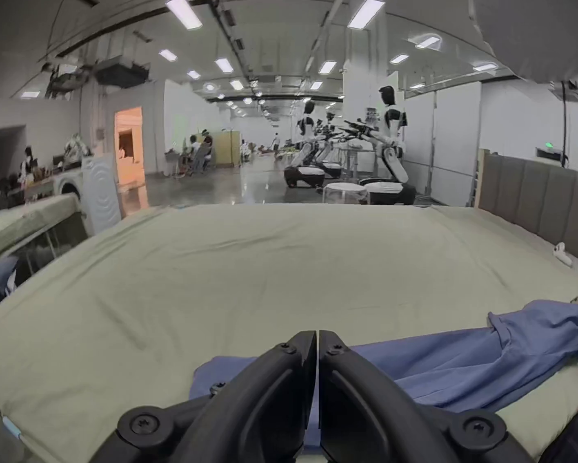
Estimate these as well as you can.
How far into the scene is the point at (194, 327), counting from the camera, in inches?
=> 13.5 inches.
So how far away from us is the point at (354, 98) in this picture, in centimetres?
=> 541.8 centimetres.
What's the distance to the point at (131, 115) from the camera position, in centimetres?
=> 578.1 centimetres.
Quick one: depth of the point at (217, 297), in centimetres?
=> 42.2 centimetres.
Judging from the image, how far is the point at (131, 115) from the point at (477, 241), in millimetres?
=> 8576 millimetres.
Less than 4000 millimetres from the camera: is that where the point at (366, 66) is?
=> No.
